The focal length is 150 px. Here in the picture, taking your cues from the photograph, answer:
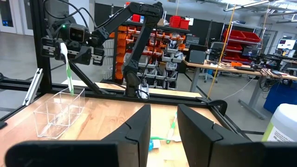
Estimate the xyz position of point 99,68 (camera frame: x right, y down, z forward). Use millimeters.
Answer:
(-1186, -378, 3582)

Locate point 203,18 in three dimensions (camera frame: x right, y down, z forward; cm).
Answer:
(171.3, -207.6, 472.1)

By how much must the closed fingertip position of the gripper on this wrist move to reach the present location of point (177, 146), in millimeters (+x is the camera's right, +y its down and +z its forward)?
(72, 165, 330)

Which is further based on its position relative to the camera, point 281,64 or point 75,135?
point 281,64

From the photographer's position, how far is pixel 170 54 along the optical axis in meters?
2.218

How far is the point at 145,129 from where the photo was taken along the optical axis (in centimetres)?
7.1

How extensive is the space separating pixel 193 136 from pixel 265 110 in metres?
3.518

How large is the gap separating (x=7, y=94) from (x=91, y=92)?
332 mm

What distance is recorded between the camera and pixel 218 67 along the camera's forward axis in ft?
7.386

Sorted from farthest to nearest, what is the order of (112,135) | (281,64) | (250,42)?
(250,42)
(281,64)
(112,135)

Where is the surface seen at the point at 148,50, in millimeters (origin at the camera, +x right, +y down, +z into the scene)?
(-12, -504, 2258)

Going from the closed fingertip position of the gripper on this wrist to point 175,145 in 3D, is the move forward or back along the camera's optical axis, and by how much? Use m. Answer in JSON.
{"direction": "forward", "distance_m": 0.333}

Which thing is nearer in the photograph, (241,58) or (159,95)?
(159,95)

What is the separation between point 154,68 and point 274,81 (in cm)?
225.0

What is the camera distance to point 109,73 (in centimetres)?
285.0

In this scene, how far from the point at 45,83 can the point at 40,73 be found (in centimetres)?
5.0

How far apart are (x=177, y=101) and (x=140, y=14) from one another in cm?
39.9

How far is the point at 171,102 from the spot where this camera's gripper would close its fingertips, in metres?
0.583

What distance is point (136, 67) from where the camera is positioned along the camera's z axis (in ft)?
2.054

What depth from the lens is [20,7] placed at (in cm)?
455.3

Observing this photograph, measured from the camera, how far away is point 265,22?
15.018 feet

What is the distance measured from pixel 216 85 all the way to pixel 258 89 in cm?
125.4

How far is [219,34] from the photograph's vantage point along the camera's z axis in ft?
15.715

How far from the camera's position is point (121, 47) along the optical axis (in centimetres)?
253.6

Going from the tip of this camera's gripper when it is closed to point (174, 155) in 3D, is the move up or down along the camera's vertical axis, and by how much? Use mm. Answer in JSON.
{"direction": "down", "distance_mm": 176}

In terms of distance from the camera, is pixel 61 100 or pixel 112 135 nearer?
pixel 112 135

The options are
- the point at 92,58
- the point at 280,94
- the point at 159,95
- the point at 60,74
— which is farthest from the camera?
the point at 60,74
